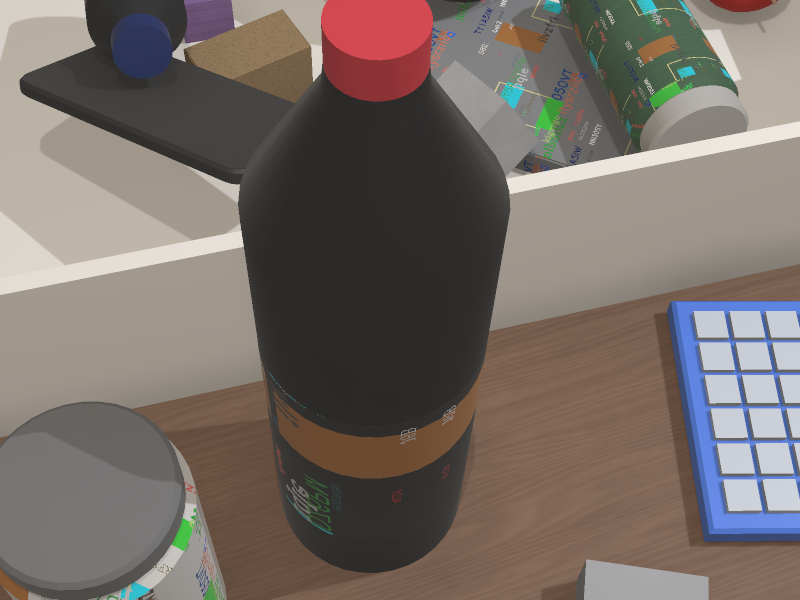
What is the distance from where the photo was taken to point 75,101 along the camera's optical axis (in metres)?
0.600

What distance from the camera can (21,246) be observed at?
64.6 centimetres

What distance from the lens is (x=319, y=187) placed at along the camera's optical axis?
34.3 cm

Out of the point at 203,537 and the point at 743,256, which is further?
the point at 743,256

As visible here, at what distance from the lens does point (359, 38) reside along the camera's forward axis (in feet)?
1.025

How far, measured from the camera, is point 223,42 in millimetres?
660

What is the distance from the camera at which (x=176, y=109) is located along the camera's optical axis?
59.9 cm

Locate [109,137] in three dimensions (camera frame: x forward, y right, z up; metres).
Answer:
(0.688, -0.169, 0.095)

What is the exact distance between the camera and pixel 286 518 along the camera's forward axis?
0.567 meters

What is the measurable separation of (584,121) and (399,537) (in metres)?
0.284

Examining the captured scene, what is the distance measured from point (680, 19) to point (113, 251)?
333 millimetres

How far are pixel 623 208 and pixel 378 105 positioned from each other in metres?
0.263

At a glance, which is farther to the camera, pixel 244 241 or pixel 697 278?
pixel 697 278

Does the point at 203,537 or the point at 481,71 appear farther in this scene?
the point at 481,71

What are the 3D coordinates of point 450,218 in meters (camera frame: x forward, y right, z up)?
(0.353, 0.015, 0.024)

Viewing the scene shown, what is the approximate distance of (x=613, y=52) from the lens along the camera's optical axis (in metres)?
0.645

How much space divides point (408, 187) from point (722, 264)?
1.113ft

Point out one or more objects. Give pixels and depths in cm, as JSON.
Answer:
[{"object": "jar", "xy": [657, 70], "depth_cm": 62.0}, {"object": "phone", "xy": [163, 109], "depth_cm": 59.8}]
